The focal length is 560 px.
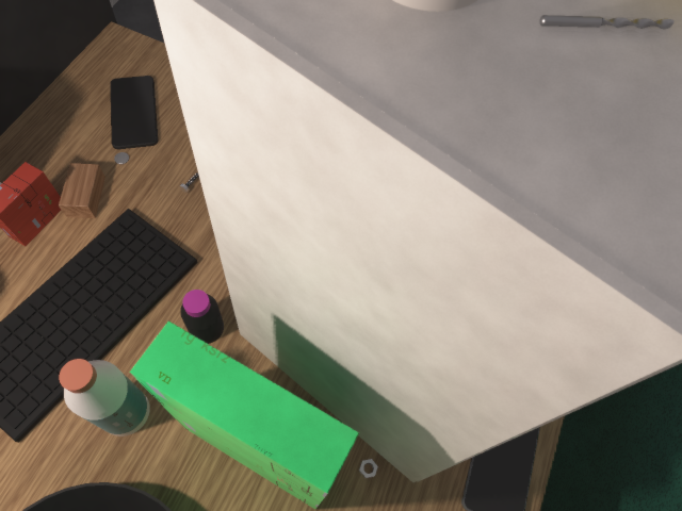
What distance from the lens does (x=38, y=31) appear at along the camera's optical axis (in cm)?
83.3

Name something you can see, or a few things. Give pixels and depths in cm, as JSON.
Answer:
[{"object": "bottle", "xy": [103, 396], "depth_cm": 55.3}, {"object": "phone", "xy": [133, 112], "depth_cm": 87.5}, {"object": "keyboard", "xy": [82, 314], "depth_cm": 71.3}, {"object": "box", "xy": [27, 203], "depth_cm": 72.9}]

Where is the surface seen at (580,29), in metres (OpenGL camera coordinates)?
(0.115, 0.109, -0.268)

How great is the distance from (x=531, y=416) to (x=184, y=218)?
0.605 meters

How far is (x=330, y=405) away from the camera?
669 mm

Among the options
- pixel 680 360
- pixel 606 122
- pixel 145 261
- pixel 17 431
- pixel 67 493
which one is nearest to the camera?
pixel 680 360

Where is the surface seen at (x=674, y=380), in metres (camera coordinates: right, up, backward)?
(0.470, -0.177, -0.788)

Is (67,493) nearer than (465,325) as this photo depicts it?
No

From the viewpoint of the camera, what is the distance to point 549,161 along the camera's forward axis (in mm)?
230

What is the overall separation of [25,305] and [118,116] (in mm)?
325

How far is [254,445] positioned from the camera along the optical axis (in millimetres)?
428

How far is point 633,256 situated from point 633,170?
4.1 cm

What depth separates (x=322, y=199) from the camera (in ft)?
1.013

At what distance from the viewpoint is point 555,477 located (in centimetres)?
104.0

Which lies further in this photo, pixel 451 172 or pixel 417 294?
pixel 417 294

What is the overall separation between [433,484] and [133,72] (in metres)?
0.777

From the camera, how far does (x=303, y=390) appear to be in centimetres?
70.8

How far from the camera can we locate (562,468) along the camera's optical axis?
1028mm
